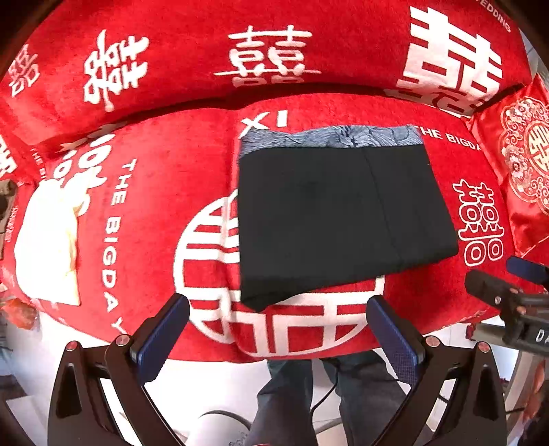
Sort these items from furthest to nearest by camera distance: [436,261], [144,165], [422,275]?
1. [144,165]
2. [422,275]
3. [436,261]

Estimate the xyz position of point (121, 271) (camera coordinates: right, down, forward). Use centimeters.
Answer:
(-26.2, 7.0, 28.3)

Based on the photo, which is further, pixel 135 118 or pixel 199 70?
pixel 135 118

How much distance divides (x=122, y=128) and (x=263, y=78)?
1.231ft

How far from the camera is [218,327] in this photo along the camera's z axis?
11.31 inches

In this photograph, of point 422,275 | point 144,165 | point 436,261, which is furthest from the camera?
point 144,165

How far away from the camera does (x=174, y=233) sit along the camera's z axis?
11.95 inches

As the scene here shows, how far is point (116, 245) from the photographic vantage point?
0.958ft

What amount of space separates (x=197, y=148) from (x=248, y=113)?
0.135m

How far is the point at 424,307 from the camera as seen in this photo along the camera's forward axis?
0.260 meters

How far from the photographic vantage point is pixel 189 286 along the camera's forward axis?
0.286 metres

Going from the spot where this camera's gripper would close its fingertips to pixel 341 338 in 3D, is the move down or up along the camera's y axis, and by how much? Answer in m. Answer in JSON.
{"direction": "down", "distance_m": 0.124}

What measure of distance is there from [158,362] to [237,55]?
17.46 inches

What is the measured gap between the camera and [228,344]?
0.294 meters

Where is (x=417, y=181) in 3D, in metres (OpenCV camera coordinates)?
(0.183, -0.063, 0.224)

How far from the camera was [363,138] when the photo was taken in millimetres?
249

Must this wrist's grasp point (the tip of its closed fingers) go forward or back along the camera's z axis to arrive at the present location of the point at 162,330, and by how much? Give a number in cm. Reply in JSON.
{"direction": "back", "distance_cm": 4.8}

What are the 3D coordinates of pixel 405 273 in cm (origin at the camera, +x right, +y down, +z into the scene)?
(18.7, 6.3, 26.3)

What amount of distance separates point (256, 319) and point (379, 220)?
0.692ft

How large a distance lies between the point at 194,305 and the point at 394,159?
13.53 inches

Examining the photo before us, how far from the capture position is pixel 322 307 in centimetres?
26.8

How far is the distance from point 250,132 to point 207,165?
130mm

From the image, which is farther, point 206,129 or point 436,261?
point 206,129

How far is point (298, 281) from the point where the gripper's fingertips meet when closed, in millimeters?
89

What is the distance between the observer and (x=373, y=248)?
0.703ft

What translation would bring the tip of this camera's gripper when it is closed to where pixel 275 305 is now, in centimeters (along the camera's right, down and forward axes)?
(-0.2, 6.8, 14.7)

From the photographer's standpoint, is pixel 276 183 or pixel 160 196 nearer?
pixel 276 183
